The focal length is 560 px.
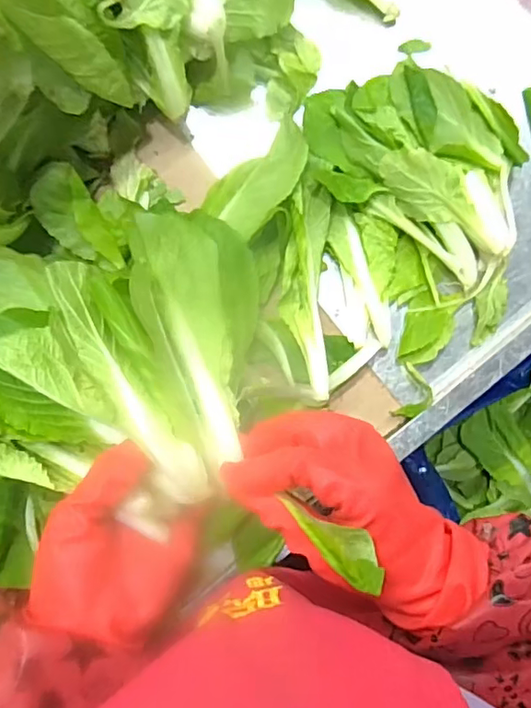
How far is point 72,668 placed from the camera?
260mm

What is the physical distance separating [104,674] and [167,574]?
0.06 m

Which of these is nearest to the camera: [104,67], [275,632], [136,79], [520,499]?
[275,632]

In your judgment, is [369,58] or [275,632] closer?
[275,632]

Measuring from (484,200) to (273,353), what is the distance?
0.19m

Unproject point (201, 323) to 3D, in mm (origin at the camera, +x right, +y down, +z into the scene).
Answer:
(-38, -17, 343)

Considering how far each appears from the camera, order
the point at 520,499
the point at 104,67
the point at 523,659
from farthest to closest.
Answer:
the point at 520,499
the point at 104,67
the point at 523,659

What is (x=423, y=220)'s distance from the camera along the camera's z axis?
1.345 ft

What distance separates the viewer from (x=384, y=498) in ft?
0.87

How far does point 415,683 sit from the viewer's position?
19.6 cm

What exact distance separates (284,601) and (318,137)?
31.8 centimetres

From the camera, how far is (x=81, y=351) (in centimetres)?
28.6

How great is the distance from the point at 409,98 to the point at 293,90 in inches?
3.36

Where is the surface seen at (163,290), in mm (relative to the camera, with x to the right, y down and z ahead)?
(-62, -37, 352)

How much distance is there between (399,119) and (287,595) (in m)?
0.34

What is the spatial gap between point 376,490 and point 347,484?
15mm

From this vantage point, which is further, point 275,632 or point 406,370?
point 406,370

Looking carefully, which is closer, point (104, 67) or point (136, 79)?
point (104, 67)

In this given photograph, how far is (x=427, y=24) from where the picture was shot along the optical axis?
0.46m

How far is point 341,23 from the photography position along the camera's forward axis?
0.46 meters

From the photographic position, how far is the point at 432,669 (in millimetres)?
203

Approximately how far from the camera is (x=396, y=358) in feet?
1.41

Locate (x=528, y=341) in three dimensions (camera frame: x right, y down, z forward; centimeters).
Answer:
(19.8, -0.9, 41.2)
